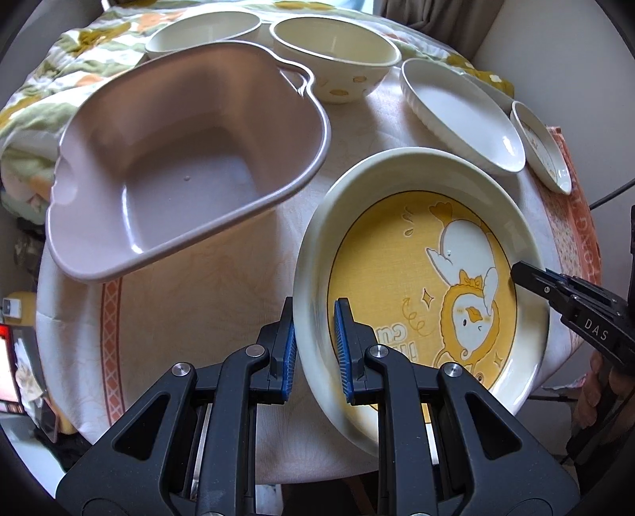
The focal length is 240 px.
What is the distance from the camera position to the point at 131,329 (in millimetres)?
105

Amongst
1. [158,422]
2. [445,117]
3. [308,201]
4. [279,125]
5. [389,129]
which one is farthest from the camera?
[445,117]

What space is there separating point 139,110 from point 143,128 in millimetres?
15

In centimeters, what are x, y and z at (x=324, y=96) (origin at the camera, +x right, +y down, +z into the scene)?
(0.6, -11.8, 17.2)

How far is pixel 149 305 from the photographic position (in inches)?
4.45

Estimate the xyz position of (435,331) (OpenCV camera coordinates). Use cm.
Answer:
(7.3, 5.4, 13.1)

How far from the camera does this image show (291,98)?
11.3 cm

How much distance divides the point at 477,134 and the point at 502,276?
182mm

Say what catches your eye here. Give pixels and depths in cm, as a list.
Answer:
- basin [179, 167]: 14.3 cm
- duck plate [421, 278]: 14.1 cm

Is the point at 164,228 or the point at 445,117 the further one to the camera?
the point at 445,117

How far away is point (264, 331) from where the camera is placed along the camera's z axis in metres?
0.09

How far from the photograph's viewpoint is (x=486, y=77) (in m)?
0.55

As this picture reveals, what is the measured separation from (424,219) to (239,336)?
0.14m

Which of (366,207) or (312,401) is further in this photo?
(366,207)

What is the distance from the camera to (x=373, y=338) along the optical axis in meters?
0.09

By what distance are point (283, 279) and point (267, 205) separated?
0.205 feet

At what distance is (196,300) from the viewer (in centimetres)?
12.0

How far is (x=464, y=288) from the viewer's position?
0.470 ft
